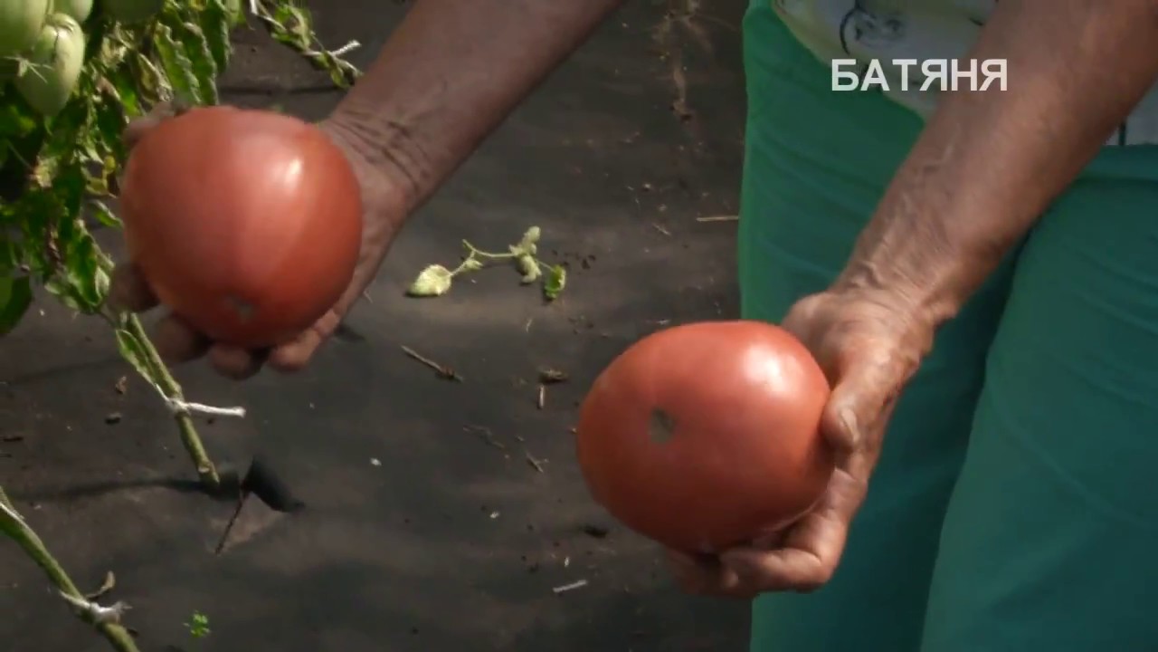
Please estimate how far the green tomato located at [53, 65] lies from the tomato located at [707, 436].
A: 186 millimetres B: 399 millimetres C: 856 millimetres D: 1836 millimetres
B

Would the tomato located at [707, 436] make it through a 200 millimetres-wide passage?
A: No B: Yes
B

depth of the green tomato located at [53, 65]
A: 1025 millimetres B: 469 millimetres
A

